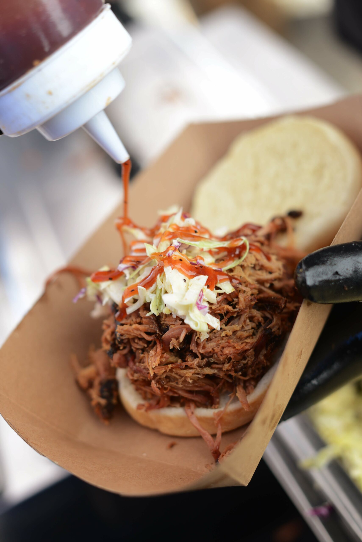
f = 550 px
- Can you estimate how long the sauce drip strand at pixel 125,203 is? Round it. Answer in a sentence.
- The true length of the sauce drip strand at pixel 125,203, not its pixel size, is 6 cm.
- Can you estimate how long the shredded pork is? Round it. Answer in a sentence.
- The true length of the shredded pork, not its pixel size, is 13 cm.
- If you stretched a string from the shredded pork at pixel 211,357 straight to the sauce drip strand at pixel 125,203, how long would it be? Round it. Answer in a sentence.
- The distance of the shredded pork at pixel 211,357 from the sauce drip strand at pixel 125,203 is about 10 cm.
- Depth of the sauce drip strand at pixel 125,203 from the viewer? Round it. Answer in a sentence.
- The depth of the sauce drip strand at pixel 125,203 is 31 cm.
